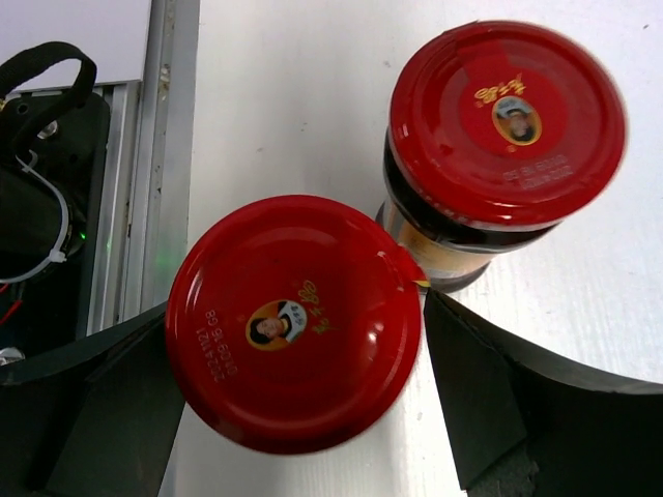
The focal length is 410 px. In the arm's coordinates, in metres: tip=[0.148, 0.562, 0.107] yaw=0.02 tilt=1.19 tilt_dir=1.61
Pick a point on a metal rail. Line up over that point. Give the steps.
Metal rail: at (171, 136)
Going straight down, the gripper lands at: (314, 299)
Gap right in the picture ≈ -0.113 m
Gap up in the picture ≈ 0.138 m
Picture right, in the arm's axes = (cos(yaw), sin(yaw)) = (cos(0.02), sin(0.02)) = (1.000, 0.020)
Picture up, in the arm's axes = (-sin(yaw), cos(yaw)) = (-0.020, 1.000)
Move = gap right * picture right + gap up * picture up = -0.113 * (1.000, 0.020) + 0.138 * (-0.020, 1.000) = (-0.116, 0.136) m
Target = tip + move = (0.148, 0.562) + (-0.116, 0.136) = (0.032, 0.698) m
Distance to move = sqrt((-0.116)^2 + 0.136^2) = 0.179 m
Lined up before the move (within 0.02 m)? 0.179 >= 0.02, so no
